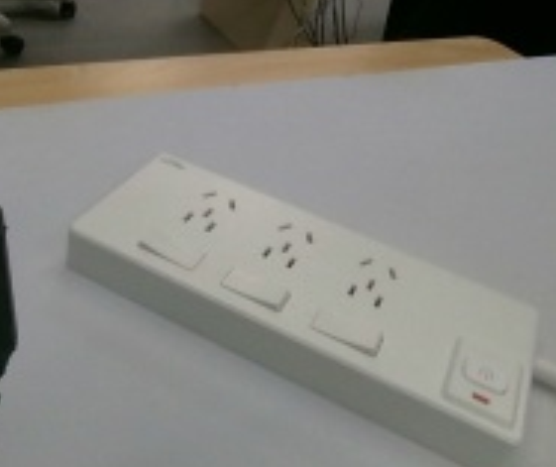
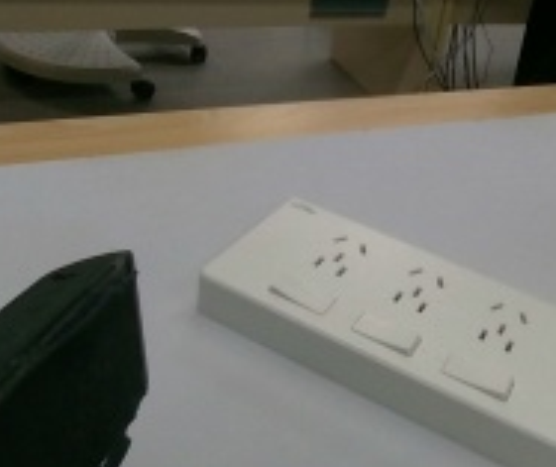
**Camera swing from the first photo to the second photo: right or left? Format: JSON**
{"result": "left"}

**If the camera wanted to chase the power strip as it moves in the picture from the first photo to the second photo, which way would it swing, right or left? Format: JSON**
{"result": "right"}

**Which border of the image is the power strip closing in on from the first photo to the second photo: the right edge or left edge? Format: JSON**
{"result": "right edge"}

